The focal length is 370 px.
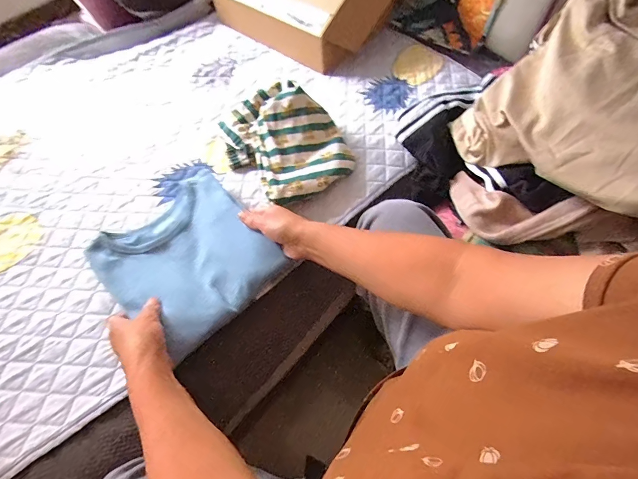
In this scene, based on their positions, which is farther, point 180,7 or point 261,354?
point 180,7

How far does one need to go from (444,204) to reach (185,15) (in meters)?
0.801

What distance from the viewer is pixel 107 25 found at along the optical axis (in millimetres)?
910

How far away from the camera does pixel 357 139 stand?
71.0 centimetres

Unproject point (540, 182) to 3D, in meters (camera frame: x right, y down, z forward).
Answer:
(0.336, -0.086, 0.558)

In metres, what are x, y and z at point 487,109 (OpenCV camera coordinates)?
(0.271, -0.209, 0.590)

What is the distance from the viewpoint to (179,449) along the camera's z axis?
33.6 cm

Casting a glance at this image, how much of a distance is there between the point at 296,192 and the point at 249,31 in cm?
56.8

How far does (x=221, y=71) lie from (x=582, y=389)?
2.845ft

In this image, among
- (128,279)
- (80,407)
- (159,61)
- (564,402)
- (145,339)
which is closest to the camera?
(564,402)

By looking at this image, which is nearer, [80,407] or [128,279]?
[80,407]

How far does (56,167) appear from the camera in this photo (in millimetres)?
702

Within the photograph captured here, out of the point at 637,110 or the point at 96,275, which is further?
the point at 96,275

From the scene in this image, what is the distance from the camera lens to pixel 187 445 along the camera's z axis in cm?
34.2

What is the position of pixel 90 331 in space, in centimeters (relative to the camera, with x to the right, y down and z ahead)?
(-33.5, 13.5, 53.9)

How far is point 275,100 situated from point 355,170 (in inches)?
7.33

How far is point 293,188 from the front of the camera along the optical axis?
1.964 feet

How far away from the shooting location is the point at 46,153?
2.338 feet

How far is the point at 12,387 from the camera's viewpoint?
496 mm

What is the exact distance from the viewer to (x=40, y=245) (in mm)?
614

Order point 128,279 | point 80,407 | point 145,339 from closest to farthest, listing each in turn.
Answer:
point 145,339 → point 80,407 → point 128,279

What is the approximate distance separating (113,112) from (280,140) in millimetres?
410

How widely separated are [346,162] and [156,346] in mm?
413
